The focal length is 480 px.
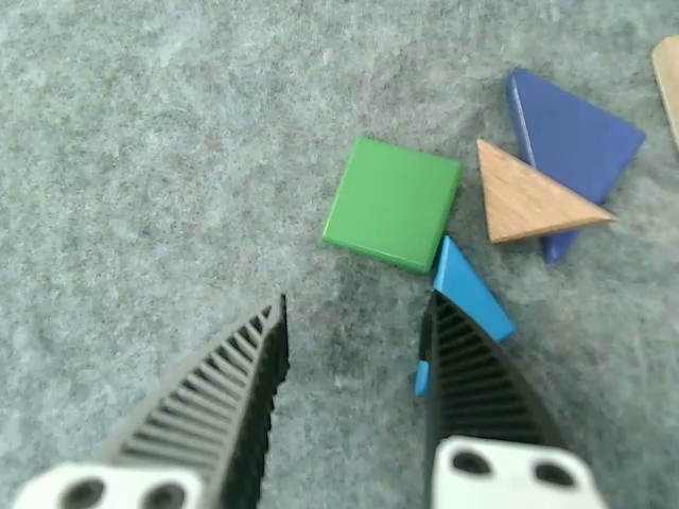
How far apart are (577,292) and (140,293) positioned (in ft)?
0.416

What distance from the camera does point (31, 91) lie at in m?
0.162

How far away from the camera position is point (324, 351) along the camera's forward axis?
0.453 ft

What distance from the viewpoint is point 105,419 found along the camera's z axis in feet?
0.454

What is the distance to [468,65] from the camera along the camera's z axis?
15.2cm

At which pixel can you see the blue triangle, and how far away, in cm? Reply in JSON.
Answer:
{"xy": [472, 292], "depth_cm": 12.8}

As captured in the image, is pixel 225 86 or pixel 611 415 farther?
pixel 225 86

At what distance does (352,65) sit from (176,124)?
2.35 inches

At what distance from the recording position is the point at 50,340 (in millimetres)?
145

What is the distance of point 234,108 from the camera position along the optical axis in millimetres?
155

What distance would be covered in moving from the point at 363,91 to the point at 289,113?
2.5cm

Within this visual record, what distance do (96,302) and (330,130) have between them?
0.291 feet

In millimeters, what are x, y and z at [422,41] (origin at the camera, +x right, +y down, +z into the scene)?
(30, -66, 155)

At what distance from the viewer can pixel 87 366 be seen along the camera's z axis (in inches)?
5.59

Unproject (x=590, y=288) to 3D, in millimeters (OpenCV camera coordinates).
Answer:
(74, 11, 136)

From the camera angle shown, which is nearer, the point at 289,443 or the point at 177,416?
the point at 177,416

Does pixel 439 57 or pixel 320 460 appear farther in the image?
pixel 439 57

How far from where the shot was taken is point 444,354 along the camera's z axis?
9.9 centimetres
